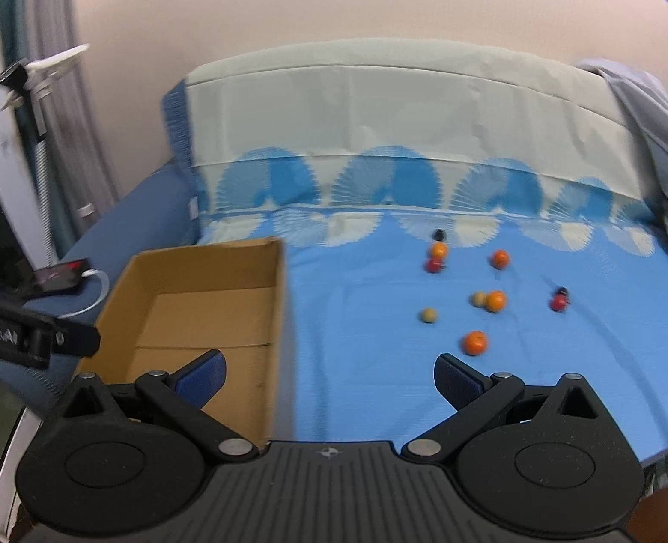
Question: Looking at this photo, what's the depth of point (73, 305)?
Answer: 37.7 cm.

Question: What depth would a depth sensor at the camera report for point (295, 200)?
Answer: 77.9 cm.

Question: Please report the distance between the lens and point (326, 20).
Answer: 64.7 cm.

